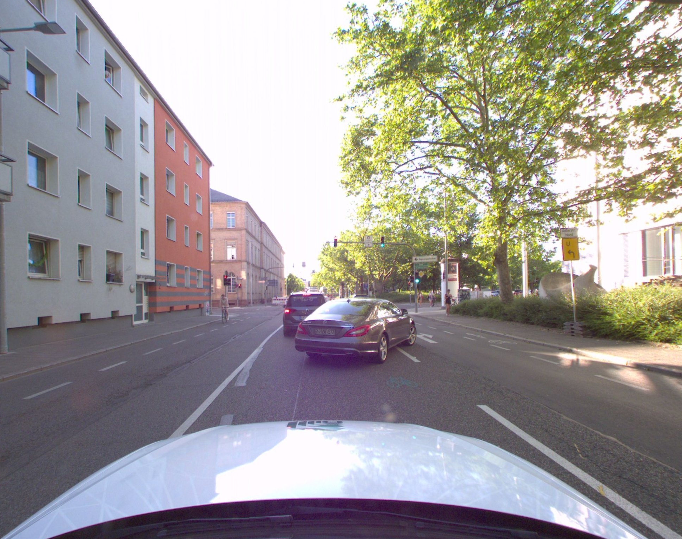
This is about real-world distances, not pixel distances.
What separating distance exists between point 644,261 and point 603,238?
4.34 metres

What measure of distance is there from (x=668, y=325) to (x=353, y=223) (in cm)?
4057

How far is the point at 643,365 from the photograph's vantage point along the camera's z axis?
297 inches

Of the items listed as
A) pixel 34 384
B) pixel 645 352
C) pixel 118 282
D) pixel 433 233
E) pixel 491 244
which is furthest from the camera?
pixel 433 233

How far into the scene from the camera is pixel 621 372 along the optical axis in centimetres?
704

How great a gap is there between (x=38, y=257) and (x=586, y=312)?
18.1 metres

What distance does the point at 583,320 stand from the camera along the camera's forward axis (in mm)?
11630

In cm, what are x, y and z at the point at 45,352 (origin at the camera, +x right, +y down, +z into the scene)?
(-821, 225, 854)

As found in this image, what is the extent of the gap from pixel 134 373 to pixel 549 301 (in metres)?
13.9

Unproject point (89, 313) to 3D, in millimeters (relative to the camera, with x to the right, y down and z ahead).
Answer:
(-9572, 1644, 11953)

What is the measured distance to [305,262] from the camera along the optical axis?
48.1m

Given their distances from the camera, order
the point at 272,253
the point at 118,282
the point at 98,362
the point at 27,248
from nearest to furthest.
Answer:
the point at 98,362 < the point at 27,248 < the point at 118,282 < the point at 272,253

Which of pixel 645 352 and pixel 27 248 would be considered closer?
pixel 645 352

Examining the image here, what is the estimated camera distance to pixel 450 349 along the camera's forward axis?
9289 millimetres

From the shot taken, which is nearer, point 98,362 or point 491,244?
point 98,362

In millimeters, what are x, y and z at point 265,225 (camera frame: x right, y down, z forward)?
(-13313, -7458, 58335)

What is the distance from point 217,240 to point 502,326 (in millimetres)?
37334

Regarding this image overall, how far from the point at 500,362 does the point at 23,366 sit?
10.7 metres

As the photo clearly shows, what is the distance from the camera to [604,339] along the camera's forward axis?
1063 centimetres

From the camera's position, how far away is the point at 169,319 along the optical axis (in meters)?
19.2

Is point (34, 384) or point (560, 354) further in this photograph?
point (560, 354)

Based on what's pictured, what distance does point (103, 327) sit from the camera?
512 inches

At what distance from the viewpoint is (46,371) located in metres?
6.82
